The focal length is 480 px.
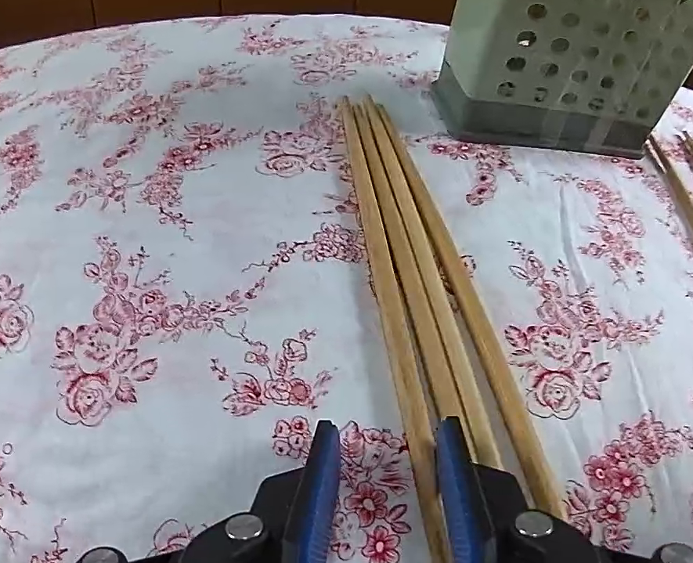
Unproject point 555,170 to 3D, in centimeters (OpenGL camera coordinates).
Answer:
(10.2, 5.6, -21.9)

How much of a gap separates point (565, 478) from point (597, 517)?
0.63 inches

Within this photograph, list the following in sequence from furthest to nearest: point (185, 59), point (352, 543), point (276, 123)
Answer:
point (185, 59), point (276, 123), point (352, 543)

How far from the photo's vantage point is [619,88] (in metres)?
0.20

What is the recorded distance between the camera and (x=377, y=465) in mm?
124

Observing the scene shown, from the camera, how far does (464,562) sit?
7.5 cm

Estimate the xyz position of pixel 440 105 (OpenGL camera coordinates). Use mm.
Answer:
(48, 93, -239)

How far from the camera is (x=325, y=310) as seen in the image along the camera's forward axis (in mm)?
154

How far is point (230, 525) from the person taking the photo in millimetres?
77

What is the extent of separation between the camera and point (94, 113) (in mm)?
216

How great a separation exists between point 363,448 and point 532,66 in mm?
178

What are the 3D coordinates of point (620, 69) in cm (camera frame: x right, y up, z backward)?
(13.1, 10.8, -19.4)

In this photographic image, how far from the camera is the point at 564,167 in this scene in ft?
0.73

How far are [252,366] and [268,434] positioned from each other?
22 mm

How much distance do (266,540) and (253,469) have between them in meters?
0.05

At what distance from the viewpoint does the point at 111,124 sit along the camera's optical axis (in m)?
0.21

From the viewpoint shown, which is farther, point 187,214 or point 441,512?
point 187,214

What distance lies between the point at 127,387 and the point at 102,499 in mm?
34

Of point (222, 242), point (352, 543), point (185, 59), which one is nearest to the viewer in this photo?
point (352, 543)

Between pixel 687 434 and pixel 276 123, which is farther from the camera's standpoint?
pixel 276 123

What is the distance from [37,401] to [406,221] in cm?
14.1

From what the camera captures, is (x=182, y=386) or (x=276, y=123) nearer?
(x=182, y=386)

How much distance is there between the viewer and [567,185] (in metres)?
0.21
